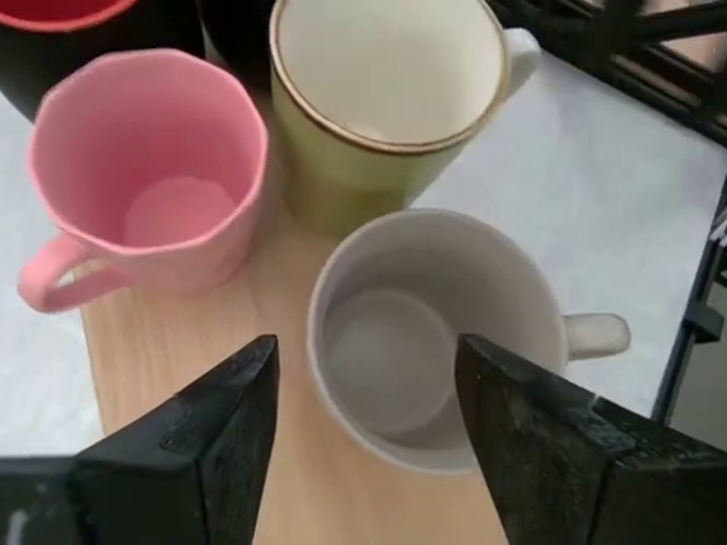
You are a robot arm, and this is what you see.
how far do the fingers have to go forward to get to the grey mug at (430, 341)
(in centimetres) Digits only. 15.4
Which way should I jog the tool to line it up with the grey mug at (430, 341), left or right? right
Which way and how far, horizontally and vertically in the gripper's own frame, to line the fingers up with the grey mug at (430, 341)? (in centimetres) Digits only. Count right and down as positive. (4.7, 7.5)
